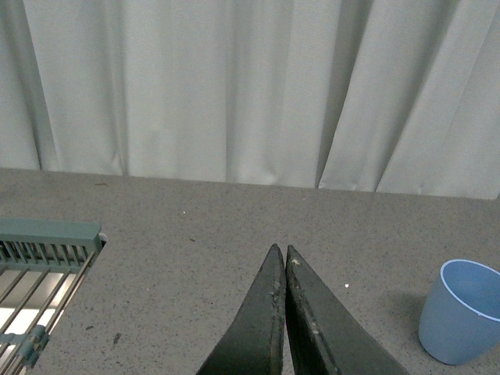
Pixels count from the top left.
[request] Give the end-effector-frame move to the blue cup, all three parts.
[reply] Right: 20.5 cm, down: 21.5 cm, forward: 12.5 cm.
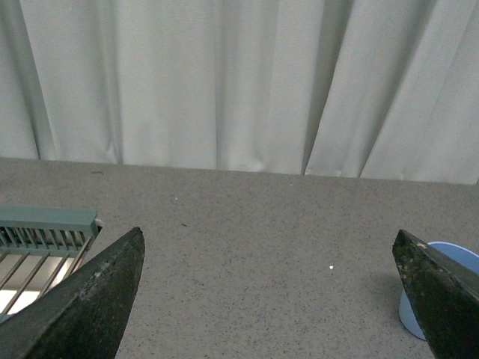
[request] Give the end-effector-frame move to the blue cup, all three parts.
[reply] Right: 26.0 cm, down: 18.4 cm, forward: 17.9 cm.
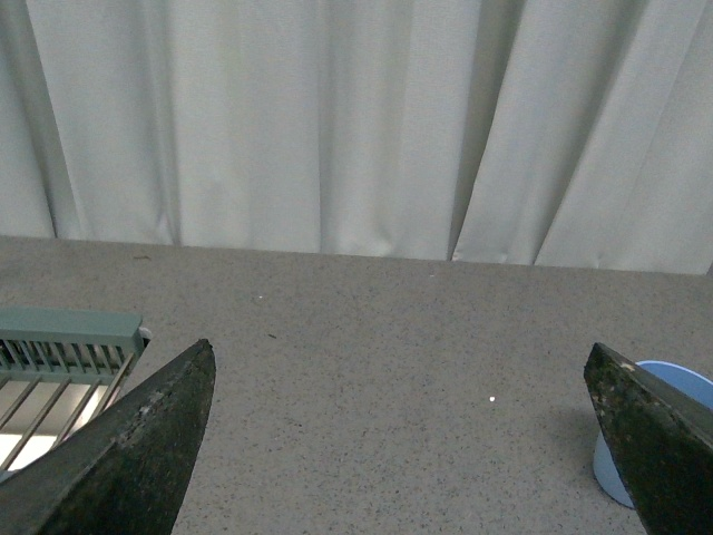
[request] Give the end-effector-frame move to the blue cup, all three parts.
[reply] Right: 25.7 cm, down: 18.3 cm, forward: 18.0 cm.
